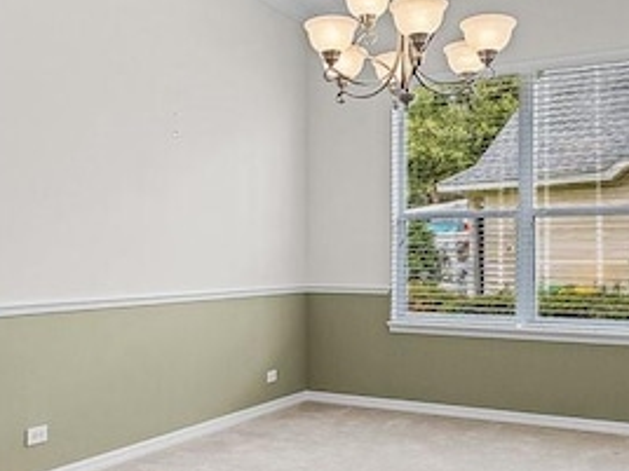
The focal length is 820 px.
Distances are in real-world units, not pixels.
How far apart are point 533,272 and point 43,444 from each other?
3.35 metres

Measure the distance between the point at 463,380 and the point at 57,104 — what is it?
131 inches

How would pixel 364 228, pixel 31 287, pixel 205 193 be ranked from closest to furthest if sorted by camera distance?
pixel 31 287 < pixel 205 193 < pixel 364 228

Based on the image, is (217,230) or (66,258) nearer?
(66,258)

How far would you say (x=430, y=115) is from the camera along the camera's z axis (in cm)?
599

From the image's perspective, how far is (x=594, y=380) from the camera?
5357mm

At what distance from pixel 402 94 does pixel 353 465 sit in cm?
208

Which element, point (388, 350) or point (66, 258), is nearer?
point (66, 258)

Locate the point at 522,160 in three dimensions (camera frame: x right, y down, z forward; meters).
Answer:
(1.40, -0.50, 5.65)

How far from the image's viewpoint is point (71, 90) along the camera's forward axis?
13.7 feet

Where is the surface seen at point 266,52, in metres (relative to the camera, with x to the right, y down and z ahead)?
(-0.35, -1.31, 5.95)

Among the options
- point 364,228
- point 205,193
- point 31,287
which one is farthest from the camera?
point 364,228

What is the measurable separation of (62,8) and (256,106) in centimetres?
191

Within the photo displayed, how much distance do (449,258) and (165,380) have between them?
2.24 m

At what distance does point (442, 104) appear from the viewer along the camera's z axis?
5.94 metres

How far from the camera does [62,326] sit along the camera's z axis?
13.5 ft

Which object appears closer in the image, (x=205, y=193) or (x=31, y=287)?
(x=31, y=287)

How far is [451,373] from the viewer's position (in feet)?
19.1

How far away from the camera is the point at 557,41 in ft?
18.1

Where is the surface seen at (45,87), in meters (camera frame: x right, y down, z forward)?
(-1.33, -0.73, 4.02)

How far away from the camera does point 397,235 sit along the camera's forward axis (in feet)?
19.9

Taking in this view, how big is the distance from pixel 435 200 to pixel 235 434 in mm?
2184

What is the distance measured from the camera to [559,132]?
555 centimetres
